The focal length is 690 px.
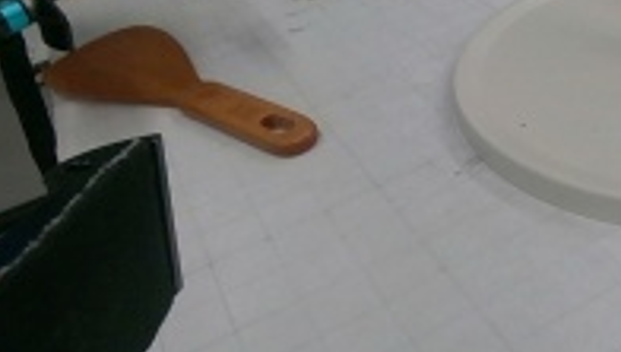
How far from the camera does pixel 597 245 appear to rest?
22.2cm

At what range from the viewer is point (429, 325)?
218 millimetres

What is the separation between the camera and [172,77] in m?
0.391

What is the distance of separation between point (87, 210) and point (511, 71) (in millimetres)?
260

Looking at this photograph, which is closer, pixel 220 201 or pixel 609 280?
pixel 609 280

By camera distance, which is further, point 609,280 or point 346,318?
point 346,318

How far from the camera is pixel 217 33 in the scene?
459 millimetres

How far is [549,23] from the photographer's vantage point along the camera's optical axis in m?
0.328

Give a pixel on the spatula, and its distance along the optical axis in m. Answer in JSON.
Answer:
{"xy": [166, 80], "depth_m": 0.390}

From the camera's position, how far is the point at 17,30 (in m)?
0.330

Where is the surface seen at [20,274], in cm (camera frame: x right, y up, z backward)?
(-2.5, -0.9, -6.7)

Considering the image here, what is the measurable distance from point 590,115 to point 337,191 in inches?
4.24

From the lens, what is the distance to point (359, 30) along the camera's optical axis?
0.410 metres

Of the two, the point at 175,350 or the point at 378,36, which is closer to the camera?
the point at 175,350

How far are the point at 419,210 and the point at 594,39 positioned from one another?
0.127m

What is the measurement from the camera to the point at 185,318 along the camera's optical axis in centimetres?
25.3

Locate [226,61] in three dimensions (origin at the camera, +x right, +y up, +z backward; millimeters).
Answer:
(-48, 69, -422)

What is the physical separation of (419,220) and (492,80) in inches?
3.31
